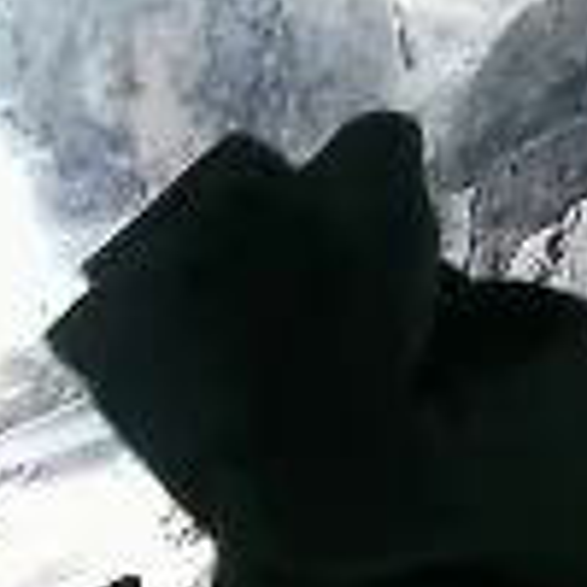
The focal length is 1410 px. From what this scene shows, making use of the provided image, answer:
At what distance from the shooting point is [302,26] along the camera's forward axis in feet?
1.269

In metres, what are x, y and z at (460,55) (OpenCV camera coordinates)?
(0.047, -0.067, 0.403)

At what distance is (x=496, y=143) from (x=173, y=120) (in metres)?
0.096

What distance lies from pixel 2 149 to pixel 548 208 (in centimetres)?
16.0

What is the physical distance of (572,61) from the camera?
0.414m

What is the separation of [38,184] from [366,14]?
0.331 feet

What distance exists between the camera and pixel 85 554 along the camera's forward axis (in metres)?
0.402

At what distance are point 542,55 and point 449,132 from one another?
0.117 ft

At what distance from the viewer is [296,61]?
0.388 m

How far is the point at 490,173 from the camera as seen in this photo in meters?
0.414

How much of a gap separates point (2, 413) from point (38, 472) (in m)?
0.020

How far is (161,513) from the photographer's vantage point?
40.5 cm

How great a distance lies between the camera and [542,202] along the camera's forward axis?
0.421 metres

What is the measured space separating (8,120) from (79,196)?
0.088ft

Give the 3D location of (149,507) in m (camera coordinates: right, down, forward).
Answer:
(-0.041, 0.061, 0.403)

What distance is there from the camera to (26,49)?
14.38 inches

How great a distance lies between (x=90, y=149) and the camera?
0.376 meters

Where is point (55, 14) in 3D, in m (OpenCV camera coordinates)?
(-0.060, -0.070, 0.365)
